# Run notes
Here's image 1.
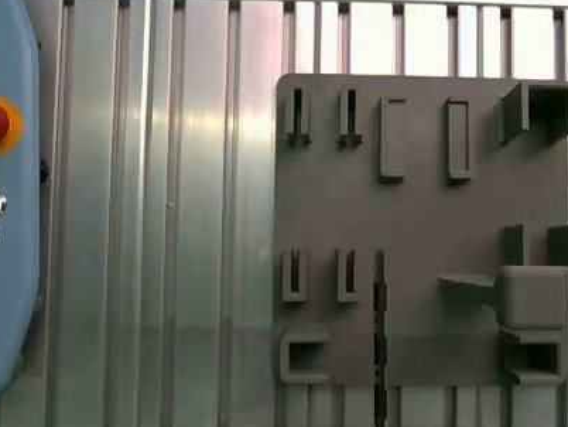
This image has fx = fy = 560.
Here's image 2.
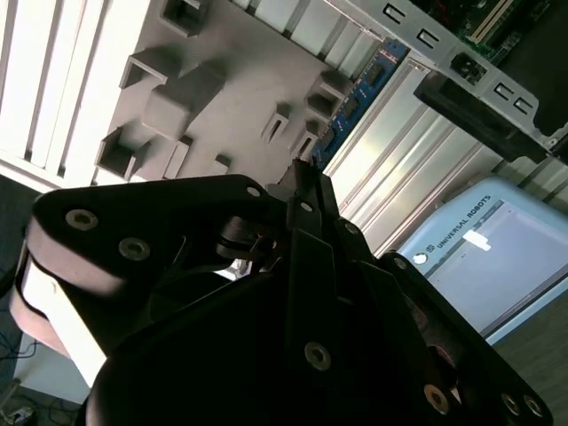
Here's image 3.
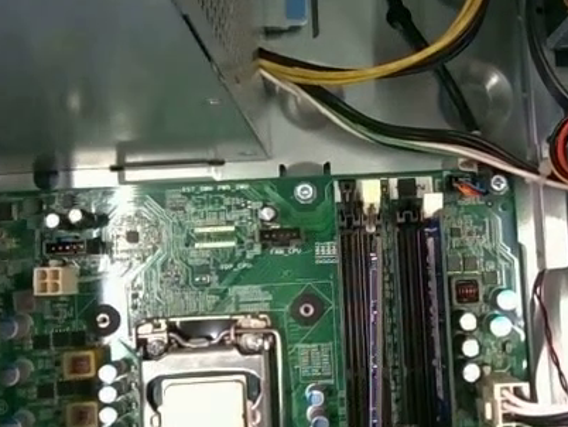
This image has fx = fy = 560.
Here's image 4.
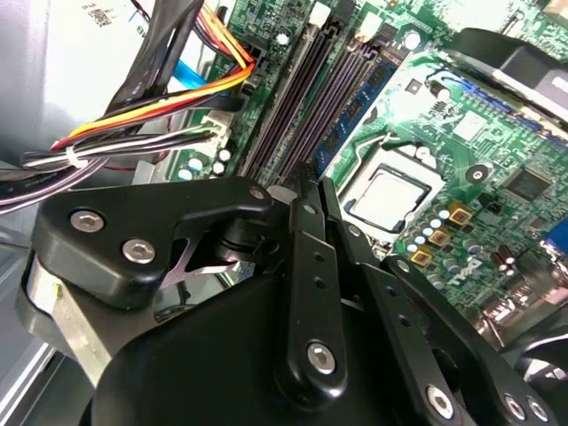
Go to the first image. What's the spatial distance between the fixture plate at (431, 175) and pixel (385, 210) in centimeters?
4.0
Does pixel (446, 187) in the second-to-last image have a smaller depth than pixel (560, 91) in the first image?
Yep.
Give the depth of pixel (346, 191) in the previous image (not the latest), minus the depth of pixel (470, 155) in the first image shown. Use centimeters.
-17.1
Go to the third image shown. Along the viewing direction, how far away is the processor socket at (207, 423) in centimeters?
19.9
